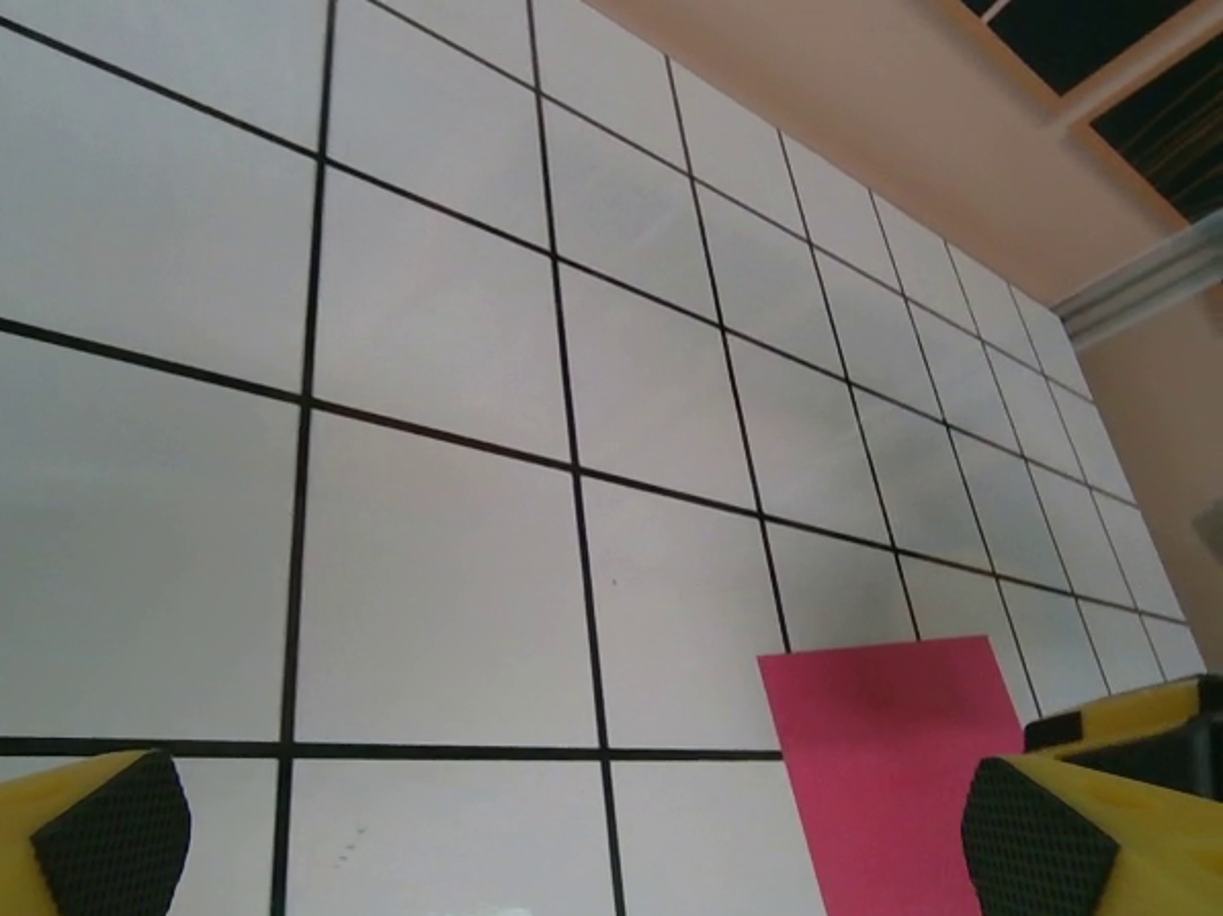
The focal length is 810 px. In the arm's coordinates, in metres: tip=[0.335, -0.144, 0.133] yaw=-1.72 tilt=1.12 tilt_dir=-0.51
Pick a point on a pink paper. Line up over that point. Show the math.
Pink paper: at (888, 728)
Where the gripper would land: (240, 878)
Offset right in the image ≈ 0.257 m
Offset up in the image ≈ 0.073 m
Image right, in the arm's axes = (cos(yaw), sin(yaw)) = (cos(-1.72), sin(-1.72)) = (-0.149, -0.989)
Image up, in the arm's axes = (-sin(yaw), cos(yaw)) = (0.989, -0.149)
Move = offset right × image right + offset up × image up = 0.257 × (-0.149, -0.989) + 0.073 × (0.989, -0.149) = (0.034, -0.265) m
Goal = tip + move = (0.335, -0.144) + (0.034, -0.265) = (0.369, -0.409) m
Distance to move = √(0.034² + (-0.265)²) = 0.267 m
Already lined up (within 0.02 m)? 0.267 ≥ 0.02, so no
